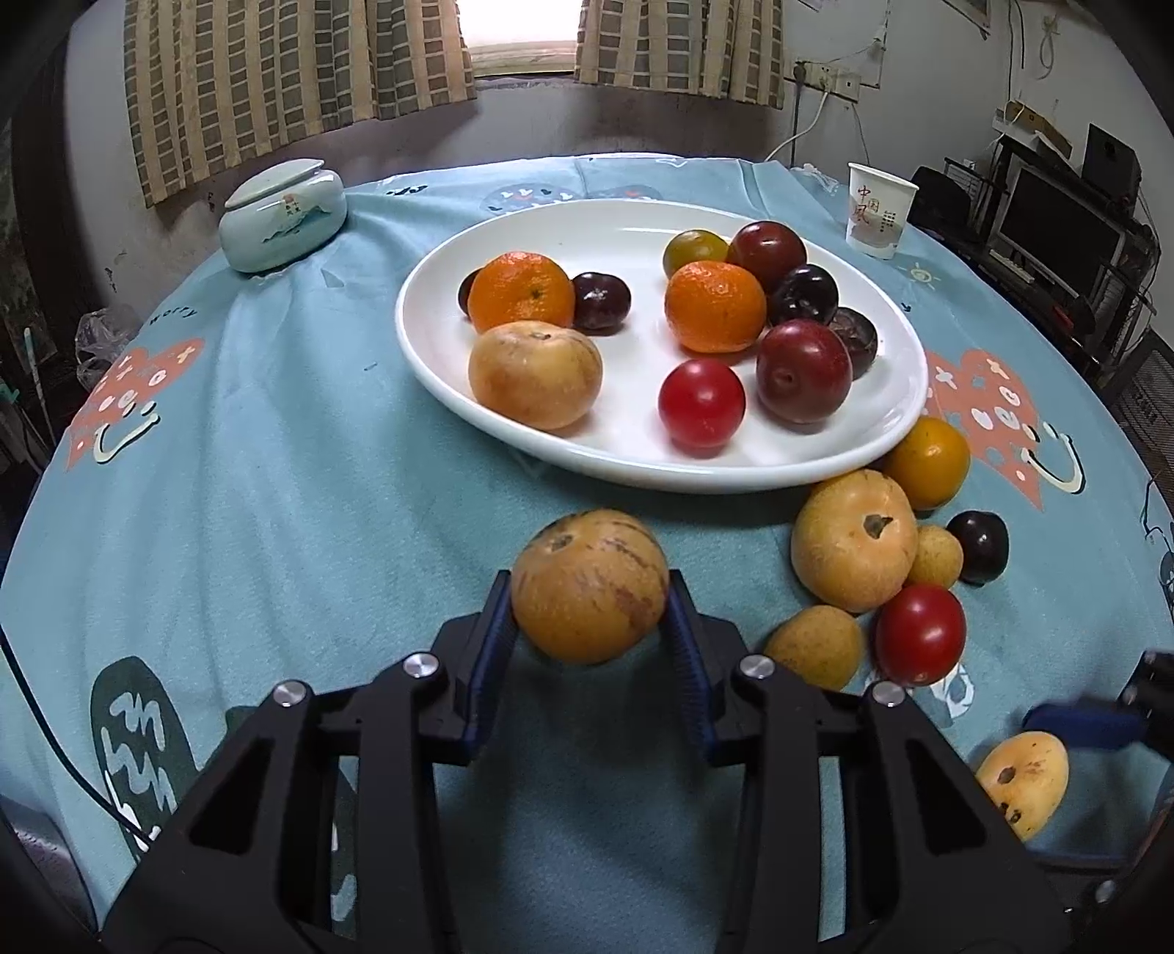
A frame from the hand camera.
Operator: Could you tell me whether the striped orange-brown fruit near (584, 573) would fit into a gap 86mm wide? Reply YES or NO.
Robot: YES.
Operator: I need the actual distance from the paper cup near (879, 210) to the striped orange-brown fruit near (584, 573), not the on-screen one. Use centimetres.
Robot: About 42cm.
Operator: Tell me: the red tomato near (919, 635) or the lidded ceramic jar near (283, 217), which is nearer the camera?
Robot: The red tomato.
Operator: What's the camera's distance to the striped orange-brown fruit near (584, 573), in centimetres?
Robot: About 10cm.
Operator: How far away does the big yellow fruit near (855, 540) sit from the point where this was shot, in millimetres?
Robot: About 112mm.
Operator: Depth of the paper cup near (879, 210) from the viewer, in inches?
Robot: About 12in.
